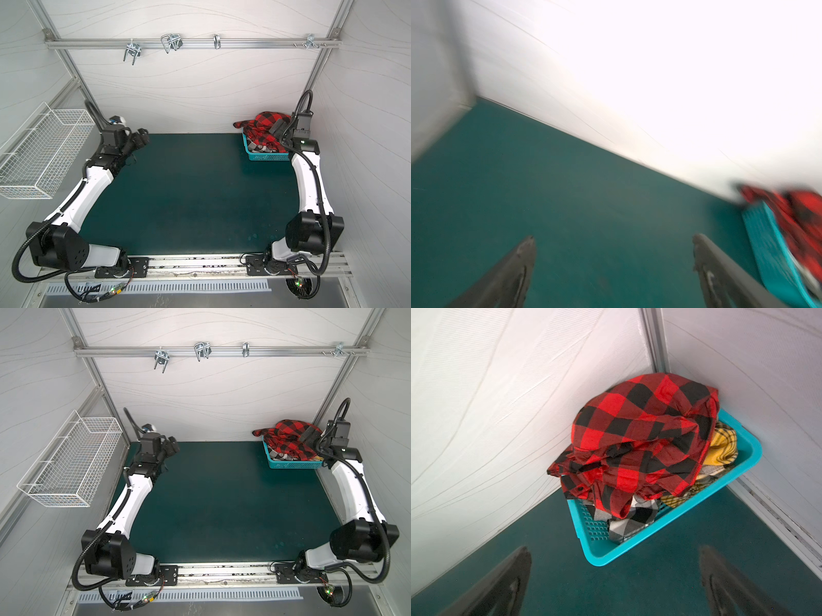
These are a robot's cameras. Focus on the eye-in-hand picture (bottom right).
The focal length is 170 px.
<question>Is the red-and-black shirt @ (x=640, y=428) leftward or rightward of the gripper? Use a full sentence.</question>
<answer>From the hand's current position, the red-and-black shirt @ (x=640, y=428) is to the right.</answer>
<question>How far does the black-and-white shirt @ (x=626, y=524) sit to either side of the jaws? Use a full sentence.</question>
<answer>To line the gripper up with the black-and-white shirt @ (x=626, y=524), it needs to move 0.038 m right.</answer>
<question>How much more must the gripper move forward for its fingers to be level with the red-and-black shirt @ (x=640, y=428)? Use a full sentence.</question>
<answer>The along-axis distance from the fingertips to the red-and-black shirt @ (x=640, y=428) works out to 0.223 m.</answer>
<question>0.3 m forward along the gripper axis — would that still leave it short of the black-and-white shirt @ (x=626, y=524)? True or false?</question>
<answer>false</answer>
